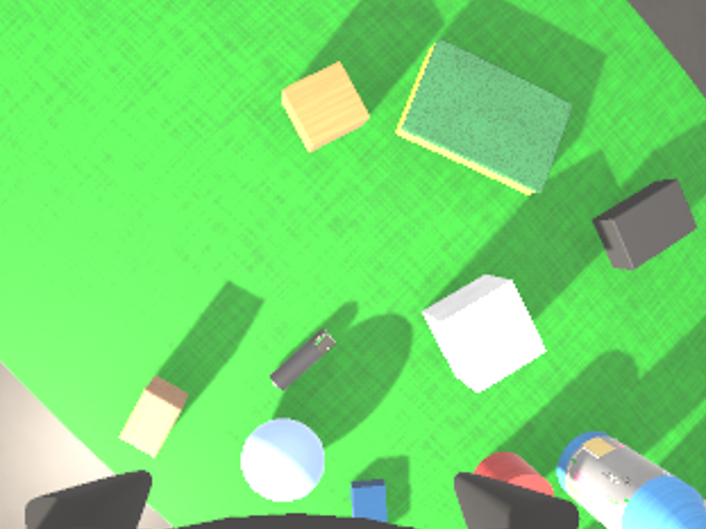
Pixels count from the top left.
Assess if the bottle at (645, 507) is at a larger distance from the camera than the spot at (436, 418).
no

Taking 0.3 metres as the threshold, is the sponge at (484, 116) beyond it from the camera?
yes

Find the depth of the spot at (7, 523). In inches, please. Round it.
approx. 53 inches

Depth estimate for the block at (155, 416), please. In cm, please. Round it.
approx. 41 centimetres

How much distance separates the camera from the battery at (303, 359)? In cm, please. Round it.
approx. 45 centimetres

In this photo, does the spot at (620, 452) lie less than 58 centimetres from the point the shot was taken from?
yes

